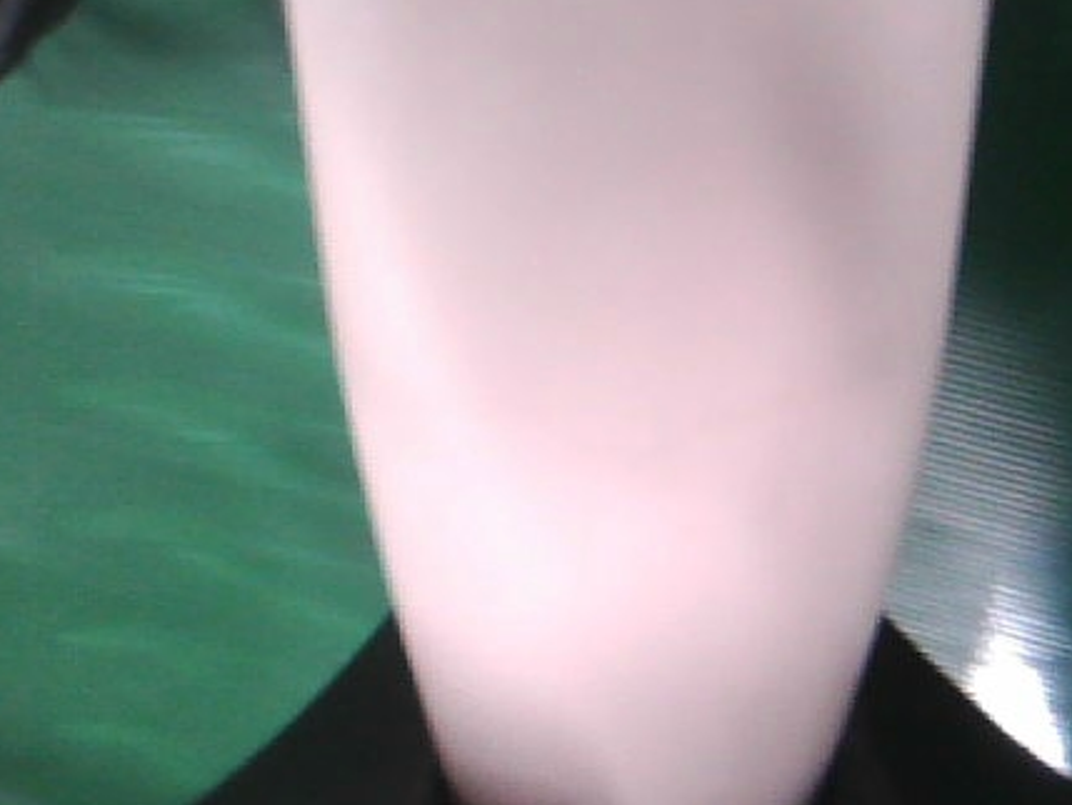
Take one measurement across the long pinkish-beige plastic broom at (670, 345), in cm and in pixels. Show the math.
Real size ≈ 4.2 cm
Opposite edges: (338, 345), (943, 345)
Size in the image = 943 - 338 = 605 px
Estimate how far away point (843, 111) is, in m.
0.077
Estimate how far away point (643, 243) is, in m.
0.075
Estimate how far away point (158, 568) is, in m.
0.169
